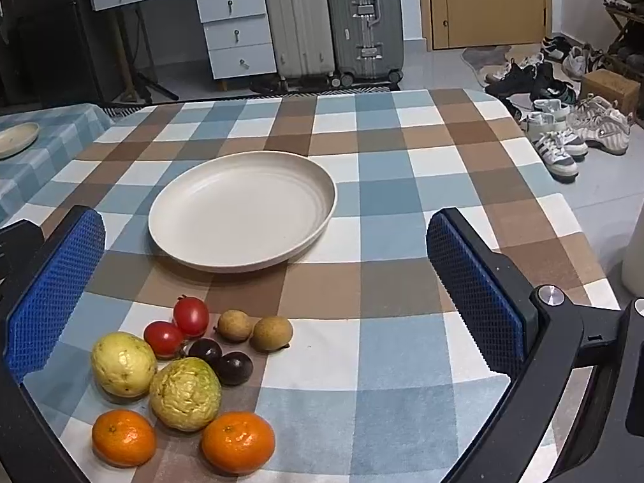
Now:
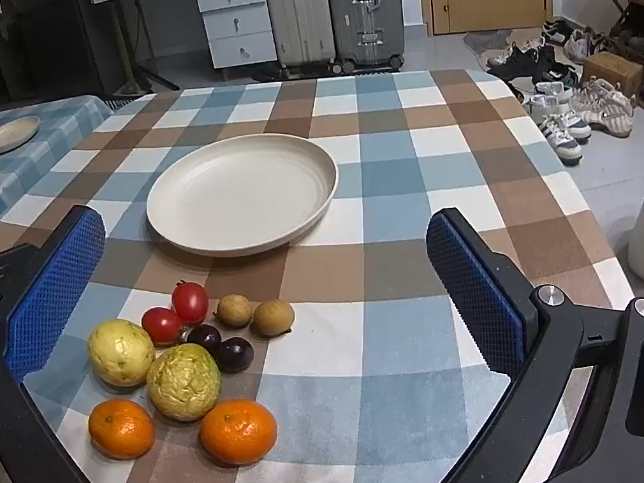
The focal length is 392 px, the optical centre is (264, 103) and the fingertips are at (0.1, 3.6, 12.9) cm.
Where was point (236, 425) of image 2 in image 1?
[236, 435]
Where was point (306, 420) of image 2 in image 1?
[298, 431]
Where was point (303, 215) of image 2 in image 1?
[302, 232]
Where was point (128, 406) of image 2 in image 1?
[130, 417]
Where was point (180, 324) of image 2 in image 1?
[181, 338]
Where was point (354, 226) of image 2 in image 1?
[351, 245]
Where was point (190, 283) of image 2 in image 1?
[191, 297]
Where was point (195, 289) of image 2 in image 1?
[196, 304]
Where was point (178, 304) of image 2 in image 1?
[179, 318]
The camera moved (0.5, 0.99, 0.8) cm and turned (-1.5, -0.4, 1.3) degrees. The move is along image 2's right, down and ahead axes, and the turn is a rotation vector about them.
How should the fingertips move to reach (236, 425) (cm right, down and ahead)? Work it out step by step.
Same point in image 1: (236, 435)
Lens distortion: too large to triangulate
Depth: about 15.9 cm
Right of the camera: about -1.5 cm
Down from the camera: about 17.5 cm
From the fingertips = (right, down, depth) - fingertips = (-1.5, 17.5, 15.9) - (0.1, 3.6, 12.9) = (-1.6, 13.9, 3.0) cm
Between the fingers? no
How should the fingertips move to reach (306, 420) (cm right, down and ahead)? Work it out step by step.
Same point in image 1: (298, 431)
Lens distortion: too large to triangulate
Depth: about 18.3 cm
Right of the camera: about 2.6 cm
Down from the camera: about 19.6 cm
From the fingertips = (right, down, depth) - fingertips = (2.6, 19.6, 18.3) - (0.1, 3.6, 12.9) = (2.5, 16.0, 5.4) cm
Between the fingers? no
